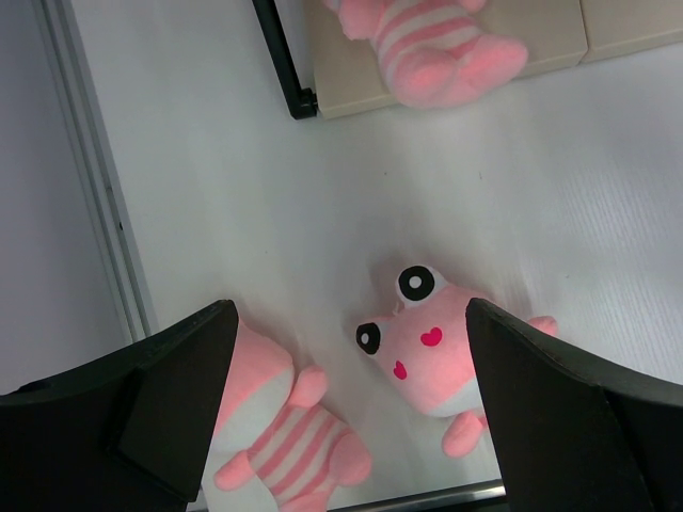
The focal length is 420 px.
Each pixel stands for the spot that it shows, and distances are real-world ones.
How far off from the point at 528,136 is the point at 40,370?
1.618 ft

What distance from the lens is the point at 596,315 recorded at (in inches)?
14.42

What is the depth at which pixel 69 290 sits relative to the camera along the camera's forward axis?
43.0 cm

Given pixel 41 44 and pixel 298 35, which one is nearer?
pixel 298 35

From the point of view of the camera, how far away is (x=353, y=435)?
0.356 m

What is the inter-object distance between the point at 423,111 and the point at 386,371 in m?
0.236

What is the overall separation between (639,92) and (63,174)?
580 millimetres

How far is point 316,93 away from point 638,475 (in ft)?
1.223

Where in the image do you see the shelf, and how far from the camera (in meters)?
[550,32], 0.341 meters

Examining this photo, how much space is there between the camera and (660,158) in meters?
0.355

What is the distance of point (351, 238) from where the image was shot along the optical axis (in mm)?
399

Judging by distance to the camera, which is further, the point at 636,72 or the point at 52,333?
the point at 52,333

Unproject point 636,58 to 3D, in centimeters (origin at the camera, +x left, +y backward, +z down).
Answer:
(-25.0, -35.6, -17.2)

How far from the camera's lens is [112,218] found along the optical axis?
18.12 inches

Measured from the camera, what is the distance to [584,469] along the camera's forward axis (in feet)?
0.239

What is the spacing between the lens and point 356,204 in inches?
15.65

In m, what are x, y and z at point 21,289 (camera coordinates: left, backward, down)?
(0.301, -0.382, 0.031)
